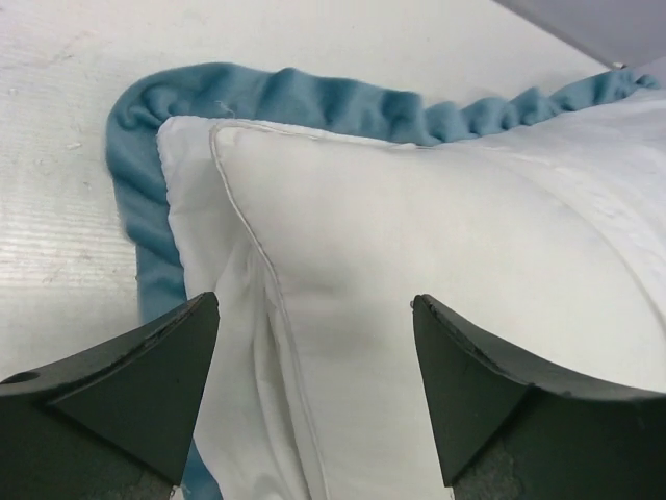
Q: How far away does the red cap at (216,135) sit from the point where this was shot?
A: I'd need a view that shows the red cap, and this one doesn't.
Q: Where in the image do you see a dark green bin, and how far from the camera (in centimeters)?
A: I don't see the dark green bin anywhere in the frame.
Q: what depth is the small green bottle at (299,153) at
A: I can't see the small green bottle here.
